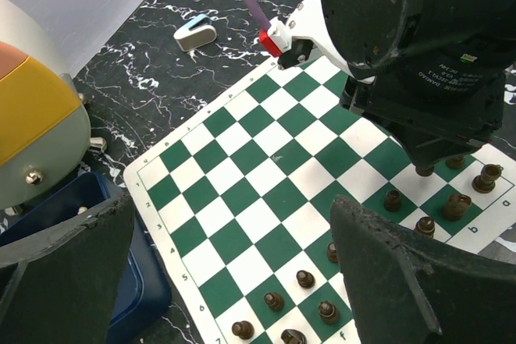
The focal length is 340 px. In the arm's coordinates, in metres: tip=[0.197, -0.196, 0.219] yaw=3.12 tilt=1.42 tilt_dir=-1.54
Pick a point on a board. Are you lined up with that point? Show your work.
Board: at (234, 184)
Where the gripper would land if lowered vertically: (300, 283)
Error right in the image ≈ -0.069 m
Error up in the image ≈ 0.117 m
Image right, in the arm's axes = (cos(yaw), sin(yaw)) = (cos(3.12), sin(3.12)) = (-1.000, 0.022)
Image up, in the arm's axes = (-sin(yaw), cos(yaw)) = (-0.022, -1.000)
Move = error right × image right + error up × image up = -0.069 × (-1.000, 0.022) + 0.117 × (-0.022, -1.000) = (0.066, -0.119) m
New position = tip + move = (0.197, -0.196) + (0.066, -0.119) = (0.263, -0.315) m
Distance to move = √(0.066² + (-0.119)²) = 0.136 m
Lined up (within 0.02 m)? 0.136 ≥ 0.02, so no
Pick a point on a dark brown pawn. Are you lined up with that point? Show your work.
Dark brown pawn: at (241, 328)
Where the gripper would land if lowered vertically: (300, 283)
Error right in the image ≈ -0.057 m
Error up in the image ≈ -0.037 m
Image right, in the arm's axes = (cos(yaw), sin(yaw)) = (cos(3.12), sin(3.12)) = (-1.000, 0.022)
Image up, in the arm's axes = (-sin(yaw), cos(yaw)) = (-0.022, -1.000)
Move = error right × image right + error up × image up = -0.057 × (-1.000, 0.022) + (-0.037) × (-0.022, -1.000) = (0.058, 0.036) m
New position = tip + move = (0.197, -0.196) + (0.058, 0.036) = (0.255, -0.160) m
Distance to move = √(0.058² + 0.036²) = 0.068 m
Lined up (within 0.02 m)? 0.068 ≥ 0.02, so no
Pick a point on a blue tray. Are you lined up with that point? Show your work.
Blue tray: at (142, 301)
Where the gripper would land if lowered vertically: (300, 283)
Error right in the image ≈ -0.145 m
Error up in the image ≈ -0.015 m
Image right, in the arm's axes = (cos(yaw), sin(yaw)) = (cos(3.12), sin(3.12)) = (-1.000, 0.022)
Image up, in the arm's axes = (-sin(yaw), cos(yaw)) = (-0.022, -1.000)
Move = error right × image right + error up × image up = -0.145 × (-1.000, 0.022) + (-0.015) × (-0.022, -1.000) = (0.145, 0.012) m
New position = tip + move = (0.197, -0.196) + (0.145, 0.012) = (0.342, -0.184) m
Distance to move = √(0.145² + 0.012²) = 0.145 m
Lined up (within 0.02 m)? 0.145 ≥ 0.02, so no
